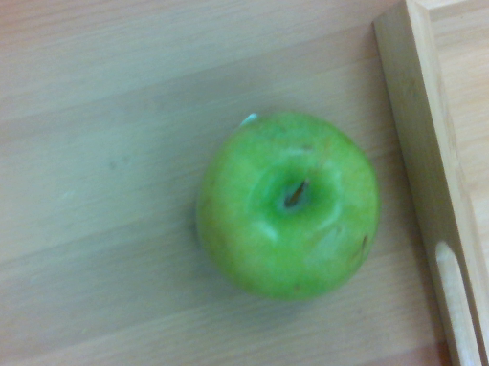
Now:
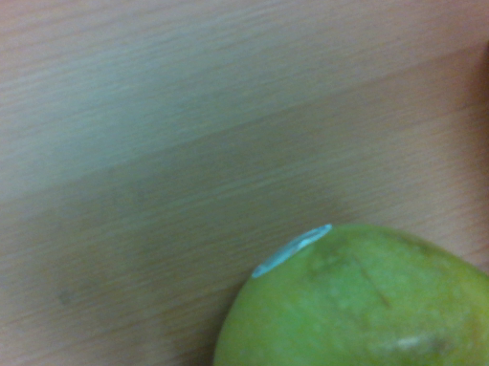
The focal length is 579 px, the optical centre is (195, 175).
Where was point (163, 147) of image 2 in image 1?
[173, 78]
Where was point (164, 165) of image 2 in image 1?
[173, 88]
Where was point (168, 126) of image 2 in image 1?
[177, 66]
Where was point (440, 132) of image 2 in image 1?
[343, 77]
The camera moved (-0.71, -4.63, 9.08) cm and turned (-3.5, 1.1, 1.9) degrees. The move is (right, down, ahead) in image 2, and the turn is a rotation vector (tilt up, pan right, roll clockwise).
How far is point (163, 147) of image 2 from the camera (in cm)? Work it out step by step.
Match in image 1: (173, 78)
Lens distortion: small
Without the rotation = (173, 78) rotated by (3.5, -1.1, -1.9) degrees = (158, 42)
Shift in y = 42 - 147 = -105 px
Pixels from centre = 42 - 175 = -133 px
Depth = (focal length × move down - pixels from centre × move ahead) / shift = (579 × (-4.63) - (-133) × 9.08) / (-105) = (-2680.77 - (-1207.64)) / (-105) = -1473.13 / (-105) = 14.0 cm
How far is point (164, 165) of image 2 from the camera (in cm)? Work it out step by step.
Match in image 1: (173, 88)
Lens distortion: small
Without the rotation = (173, 88) rotated by (3.5, -1.1, -1.9) degrees = (158, 52)
Shift in y = 52 - 165 = -113 px
Pixels from centre = 52 - 175 = -123 px
Depth = (focal length × move down - pixels from centre × move ahead) / shift = (579 × (-4.63) - (-123) × 9.08) / (-113) = (-2680.77 - (-1116.84)) / (-113) = -1563.93 / (-113) = 13.8 cm
